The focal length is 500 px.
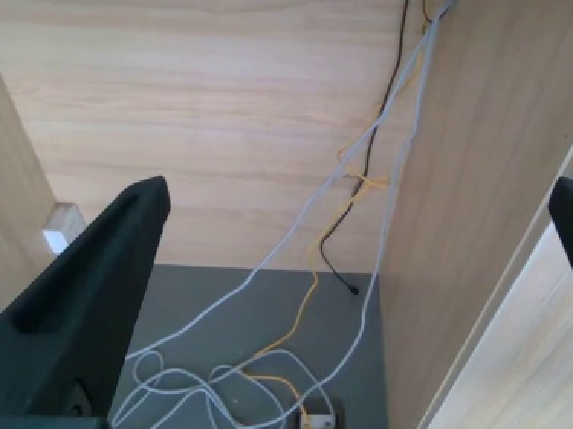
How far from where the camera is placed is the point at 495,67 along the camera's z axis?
0.542 metres

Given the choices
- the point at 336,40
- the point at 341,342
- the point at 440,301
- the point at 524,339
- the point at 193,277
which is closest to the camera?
the point at 524,339

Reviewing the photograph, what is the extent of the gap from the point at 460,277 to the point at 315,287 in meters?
0.625

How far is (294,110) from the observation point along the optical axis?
934 millimetres

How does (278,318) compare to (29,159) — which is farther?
(278,318)

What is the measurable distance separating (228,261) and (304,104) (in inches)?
19.26

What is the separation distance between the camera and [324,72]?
87.3 centimetres

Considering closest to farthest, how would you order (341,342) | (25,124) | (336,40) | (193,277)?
(336,40) < (25,124) < (341,342) < (193,277)

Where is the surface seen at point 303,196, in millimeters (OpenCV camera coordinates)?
(37, -36, 1084)

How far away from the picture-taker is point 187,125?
984 mm

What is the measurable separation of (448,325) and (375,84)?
43.2 cm

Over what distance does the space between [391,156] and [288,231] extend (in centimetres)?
30.9

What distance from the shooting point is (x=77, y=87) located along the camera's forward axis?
94.6cm

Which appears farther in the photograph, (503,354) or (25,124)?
(25,124)

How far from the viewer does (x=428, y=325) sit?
0.758m

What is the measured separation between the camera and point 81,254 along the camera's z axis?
0.102m

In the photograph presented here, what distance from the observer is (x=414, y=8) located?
77.0cm

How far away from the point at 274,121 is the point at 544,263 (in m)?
0.613

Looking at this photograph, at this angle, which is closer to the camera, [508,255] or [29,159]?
[508,255]

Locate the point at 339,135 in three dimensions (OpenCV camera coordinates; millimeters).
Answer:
(101, -146, 964)

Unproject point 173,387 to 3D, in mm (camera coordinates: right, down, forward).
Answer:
(-228, 355, 1087)

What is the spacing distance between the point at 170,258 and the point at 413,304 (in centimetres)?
64.4

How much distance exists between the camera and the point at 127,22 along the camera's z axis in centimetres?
84.9
